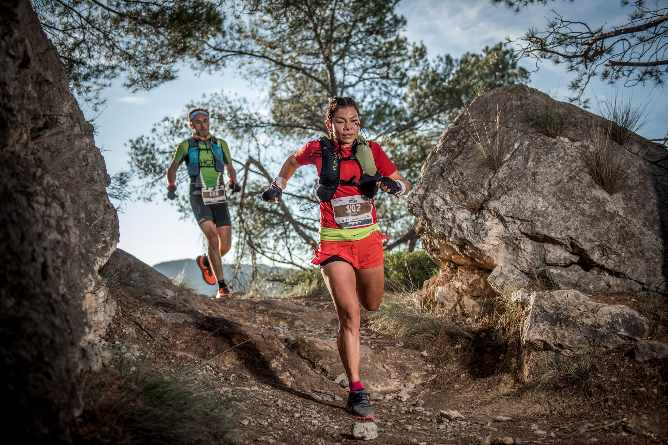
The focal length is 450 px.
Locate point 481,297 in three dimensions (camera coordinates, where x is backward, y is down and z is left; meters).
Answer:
(-5.20, 0.87, -1.70)

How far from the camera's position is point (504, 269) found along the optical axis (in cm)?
480

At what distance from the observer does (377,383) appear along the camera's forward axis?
445cm

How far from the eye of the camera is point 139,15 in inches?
254

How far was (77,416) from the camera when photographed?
6.76 ft

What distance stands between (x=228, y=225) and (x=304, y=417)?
3942 millimetres

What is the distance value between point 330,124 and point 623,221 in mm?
3202

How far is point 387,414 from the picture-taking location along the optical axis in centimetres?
376

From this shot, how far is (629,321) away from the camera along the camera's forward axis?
147 inches

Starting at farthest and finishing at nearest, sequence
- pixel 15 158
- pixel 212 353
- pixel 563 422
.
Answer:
pixel 212 353 → pixel 563 422 → pixel 15 158

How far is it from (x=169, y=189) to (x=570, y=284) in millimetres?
5419

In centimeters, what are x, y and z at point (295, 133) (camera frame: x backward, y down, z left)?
(-1174, -232, 101)

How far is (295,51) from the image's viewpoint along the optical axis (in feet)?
36.1

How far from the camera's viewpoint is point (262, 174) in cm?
1067

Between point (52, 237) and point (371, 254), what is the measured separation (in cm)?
221

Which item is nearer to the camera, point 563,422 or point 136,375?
point 136,375

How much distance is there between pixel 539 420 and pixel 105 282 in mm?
3705

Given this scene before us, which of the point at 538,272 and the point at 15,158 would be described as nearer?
the point at 15,158

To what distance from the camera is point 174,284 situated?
266 inches

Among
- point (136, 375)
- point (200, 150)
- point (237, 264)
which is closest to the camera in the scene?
point (136, 375)

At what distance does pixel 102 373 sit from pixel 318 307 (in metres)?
5.05

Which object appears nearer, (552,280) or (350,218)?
(350,218)

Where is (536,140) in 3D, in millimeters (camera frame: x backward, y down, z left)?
(-5156, -939, -2313)
